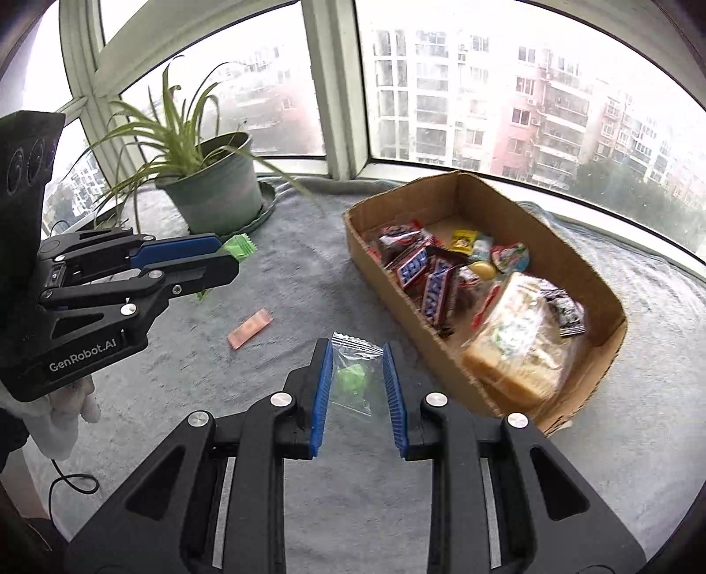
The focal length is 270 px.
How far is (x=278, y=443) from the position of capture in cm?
6.5

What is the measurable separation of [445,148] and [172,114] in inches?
15.19

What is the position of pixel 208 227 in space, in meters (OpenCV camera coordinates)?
(-0.198, -0.071, 0.329)

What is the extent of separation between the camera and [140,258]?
0.400ft

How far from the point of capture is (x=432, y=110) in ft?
1.045

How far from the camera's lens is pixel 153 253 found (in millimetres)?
128

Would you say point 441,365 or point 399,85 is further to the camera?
point 399,85

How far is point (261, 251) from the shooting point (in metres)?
0.330

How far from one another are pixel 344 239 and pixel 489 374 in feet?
0.732

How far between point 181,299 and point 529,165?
1.691ft

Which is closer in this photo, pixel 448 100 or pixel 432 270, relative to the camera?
pixel 432 270

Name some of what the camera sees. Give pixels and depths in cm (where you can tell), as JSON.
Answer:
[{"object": "pink packet", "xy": [250, 329], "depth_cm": 25.3}, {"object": "green candy", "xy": [353, 375], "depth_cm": 12.2}, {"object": "cable", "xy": [73, 485]}]

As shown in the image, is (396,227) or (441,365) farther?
(396,227)

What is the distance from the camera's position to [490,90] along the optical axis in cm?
26.3

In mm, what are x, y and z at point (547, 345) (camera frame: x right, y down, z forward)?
(144, 50, 161)

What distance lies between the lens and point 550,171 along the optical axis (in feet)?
1.003

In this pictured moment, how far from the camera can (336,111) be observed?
0.316 m

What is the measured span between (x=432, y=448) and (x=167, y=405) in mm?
261
